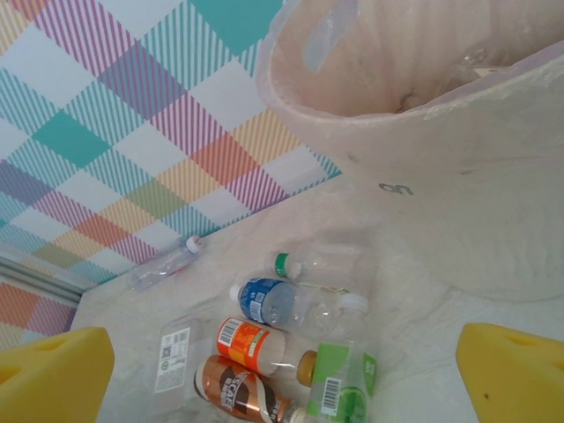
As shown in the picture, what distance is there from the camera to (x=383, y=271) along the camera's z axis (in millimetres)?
453

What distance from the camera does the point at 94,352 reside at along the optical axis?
8.6 centimetres

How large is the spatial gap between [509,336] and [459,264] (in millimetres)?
243

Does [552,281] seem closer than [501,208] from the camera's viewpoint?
No

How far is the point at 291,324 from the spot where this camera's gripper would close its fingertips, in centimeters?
36.2

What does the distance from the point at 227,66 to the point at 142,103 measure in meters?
0.143

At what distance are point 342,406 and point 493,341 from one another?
1.014 feet

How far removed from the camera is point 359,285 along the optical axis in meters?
0.437

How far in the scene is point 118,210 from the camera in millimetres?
691

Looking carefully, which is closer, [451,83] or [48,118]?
[451,83]

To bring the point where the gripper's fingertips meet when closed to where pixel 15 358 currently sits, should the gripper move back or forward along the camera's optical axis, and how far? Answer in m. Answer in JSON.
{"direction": "back", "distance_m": 0.020}

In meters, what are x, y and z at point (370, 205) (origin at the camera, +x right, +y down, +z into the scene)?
(0.140, -0.010, 0.522)

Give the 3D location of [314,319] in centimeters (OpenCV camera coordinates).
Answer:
(4.5, 13.3, 43.1)

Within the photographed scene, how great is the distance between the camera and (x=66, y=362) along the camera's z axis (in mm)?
75

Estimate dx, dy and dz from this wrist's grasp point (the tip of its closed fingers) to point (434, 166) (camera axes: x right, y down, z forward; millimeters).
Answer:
(78, -59, 81)

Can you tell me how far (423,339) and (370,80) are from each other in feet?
0.948

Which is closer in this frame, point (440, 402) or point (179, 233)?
point (440, 402)

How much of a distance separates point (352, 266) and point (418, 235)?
0.538 feet

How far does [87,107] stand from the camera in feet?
1.672

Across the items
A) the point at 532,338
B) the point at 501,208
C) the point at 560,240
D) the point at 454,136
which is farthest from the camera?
the point at 560,240

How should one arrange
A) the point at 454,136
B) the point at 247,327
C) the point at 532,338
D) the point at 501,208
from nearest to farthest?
the point at 532,338 → the point at 454,136 → the point at 501,208 → the point at 247,327

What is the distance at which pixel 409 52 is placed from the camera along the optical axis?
36.2cm

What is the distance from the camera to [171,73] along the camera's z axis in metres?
0.471

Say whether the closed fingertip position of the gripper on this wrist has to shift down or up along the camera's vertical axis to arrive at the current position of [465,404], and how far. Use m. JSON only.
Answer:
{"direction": "down", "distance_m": 0.150}

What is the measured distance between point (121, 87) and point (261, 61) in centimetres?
29.9

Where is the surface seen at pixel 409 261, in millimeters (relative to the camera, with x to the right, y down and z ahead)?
(168, 62, 441)

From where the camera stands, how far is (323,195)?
590mm
